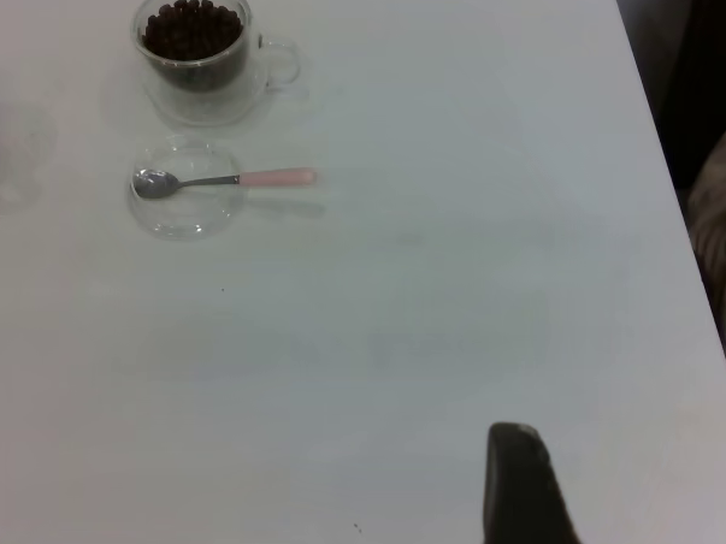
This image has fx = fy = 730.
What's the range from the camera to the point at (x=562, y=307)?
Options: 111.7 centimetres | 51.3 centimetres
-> 51.3 centimetres
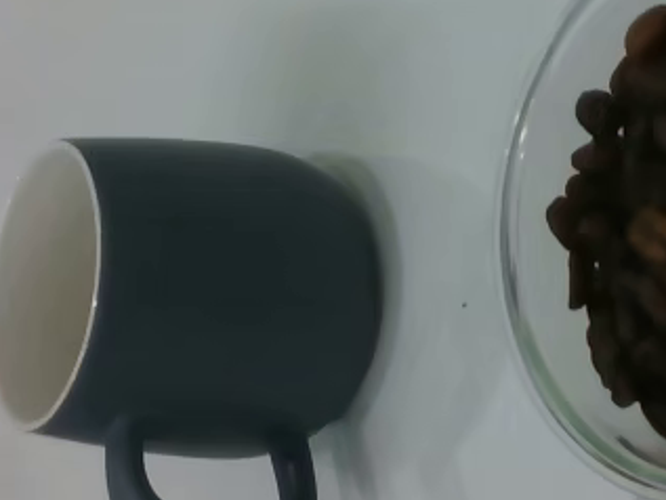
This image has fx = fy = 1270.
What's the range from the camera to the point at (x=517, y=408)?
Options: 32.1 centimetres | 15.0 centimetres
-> 32.1 centimetres
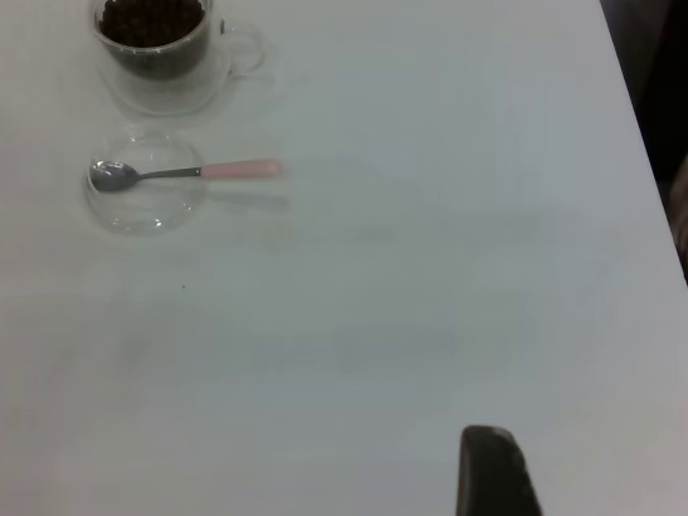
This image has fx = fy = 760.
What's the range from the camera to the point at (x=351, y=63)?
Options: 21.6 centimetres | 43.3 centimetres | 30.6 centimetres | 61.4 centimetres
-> 61.4 centimetres
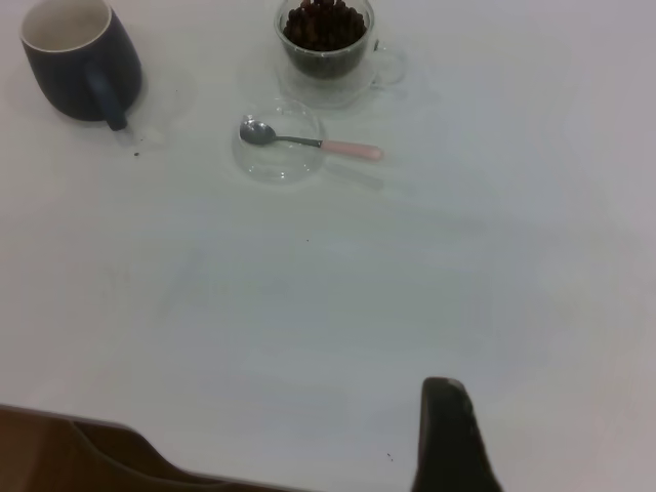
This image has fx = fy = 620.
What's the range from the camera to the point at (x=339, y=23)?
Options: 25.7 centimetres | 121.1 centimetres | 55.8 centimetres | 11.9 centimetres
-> 55.8 centimetres
